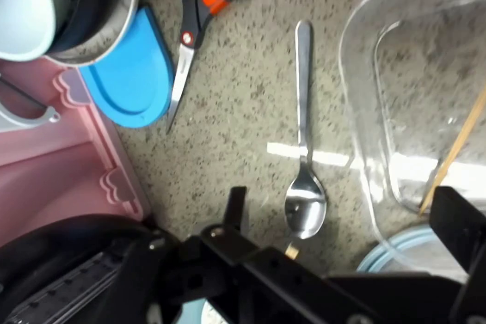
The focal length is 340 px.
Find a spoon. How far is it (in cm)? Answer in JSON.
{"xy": [306, 197], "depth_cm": 29.9}
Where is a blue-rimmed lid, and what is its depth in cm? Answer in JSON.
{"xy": [129, 79], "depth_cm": 34.4}
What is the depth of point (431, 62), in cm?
24.8
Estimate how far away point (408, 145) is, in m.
0.271
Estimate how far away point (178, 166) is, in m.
0.363
